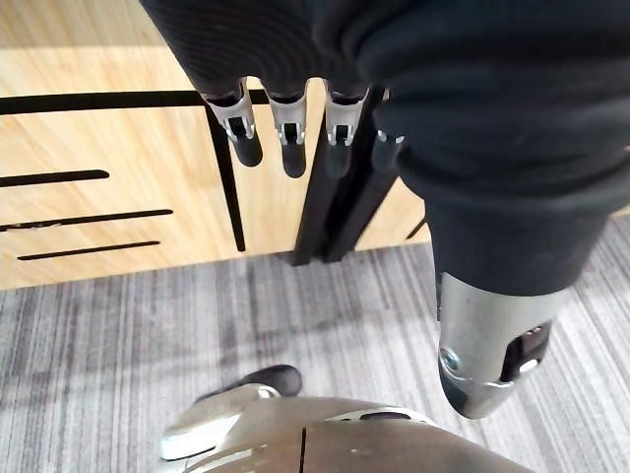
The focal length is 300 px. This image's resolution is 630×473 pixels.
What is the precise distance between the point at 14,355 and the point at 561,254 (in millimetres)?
829

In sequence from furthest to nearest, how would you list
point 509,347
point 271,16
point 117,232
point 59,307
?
point 59,307 → point 117,232 → point 509,347 → point 271,16

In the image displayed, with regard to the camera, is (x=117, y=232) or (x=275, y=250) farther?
(x=275, y=250)

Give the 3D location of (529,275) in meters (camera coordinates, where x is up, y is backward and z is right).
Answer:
(-0.007, -0.074, 0.051)

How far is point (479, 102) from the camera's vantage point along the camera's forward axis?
0.052m

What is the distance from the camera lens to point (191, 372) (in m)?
0.592

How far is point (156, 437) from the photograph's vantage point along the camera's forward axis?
0.536 meters

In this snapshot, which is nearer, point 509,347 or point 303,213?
point 509,347

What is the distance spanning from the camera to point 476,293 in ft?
0.276

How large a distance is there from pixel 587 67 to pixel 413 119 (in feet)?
0.092

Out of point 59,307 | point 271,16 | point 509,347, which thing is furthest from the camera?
point 59,307

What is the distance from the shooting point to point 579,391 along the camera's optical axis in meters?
0.710

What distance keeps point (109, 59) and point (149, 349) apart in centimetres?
54.6

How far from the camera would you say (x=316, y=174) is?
43.3cm

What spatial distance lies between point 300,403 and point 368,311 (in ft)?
1.455

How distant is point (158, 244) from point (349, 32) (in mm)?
520

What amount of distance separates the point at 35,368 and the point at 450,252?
776 mm

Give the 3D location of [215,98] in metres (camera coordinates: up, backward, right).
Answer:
(0.057, -0.115, -0.042)

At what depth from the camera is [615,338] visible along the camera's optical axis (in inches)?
31.18

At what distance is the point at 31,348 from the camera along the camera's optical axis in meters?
0.565

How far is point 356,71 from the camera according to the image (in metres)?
0.083

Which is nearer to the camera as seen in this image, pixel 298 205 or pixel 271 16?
pixel 271 16

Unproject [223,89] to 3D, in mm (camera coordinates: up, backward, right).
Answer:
(54, -103, -34)
